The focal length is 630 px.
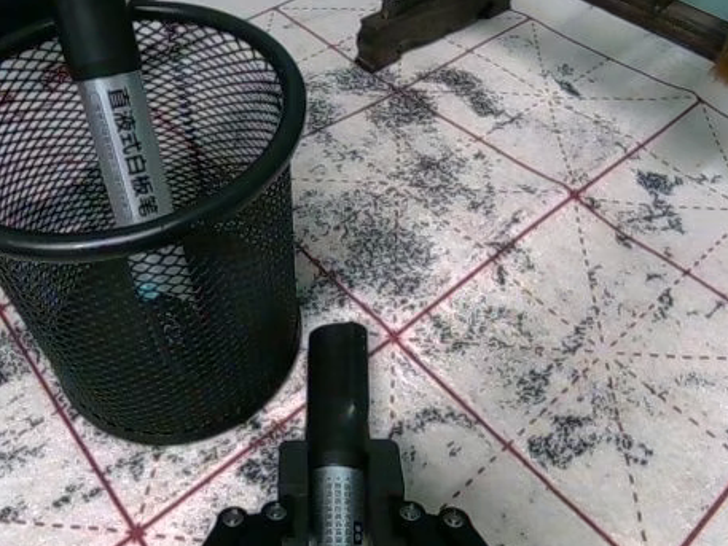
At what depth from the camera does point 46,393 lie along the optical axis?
0.639 feet

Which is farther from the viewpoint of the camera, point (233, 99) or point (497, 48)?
point (497, 48)

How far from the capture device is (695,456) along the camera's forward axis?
0.645ft

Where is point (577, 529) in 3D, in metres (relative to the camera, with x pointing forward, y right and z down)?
(0.181, 0.059, 0.072)

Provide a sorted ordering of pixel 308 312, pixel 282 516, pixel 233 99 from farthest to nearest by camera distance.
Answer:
pixel 308 312, pixel 233 99, pixel 282 516

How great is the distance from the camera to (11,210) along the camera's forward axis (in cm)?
17.7

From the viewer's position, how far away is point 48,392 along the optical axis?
19.5cm

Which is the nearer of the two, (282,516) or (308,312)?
(282,516)

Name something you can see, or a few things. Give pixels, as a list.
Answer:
- black wire-mesh pen holder [155,341]

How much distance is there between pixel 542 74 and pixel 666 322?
0.481 feet

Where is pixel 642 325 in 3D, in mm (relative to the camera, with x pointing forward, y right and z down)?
(225, 95, 18)

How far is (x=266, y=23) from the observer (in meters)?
0.333

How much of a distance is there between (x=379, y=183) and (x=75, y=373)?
5.69 inches

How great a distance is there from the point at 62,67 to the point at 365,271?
0.121 m

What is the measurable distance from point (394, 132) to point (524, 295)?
98 mm

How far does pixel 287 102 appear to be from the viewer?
0.463 ft

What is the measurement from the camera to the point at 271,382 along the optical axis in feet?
0.641

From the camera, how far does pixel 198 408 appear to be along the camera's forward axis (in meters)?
0.176
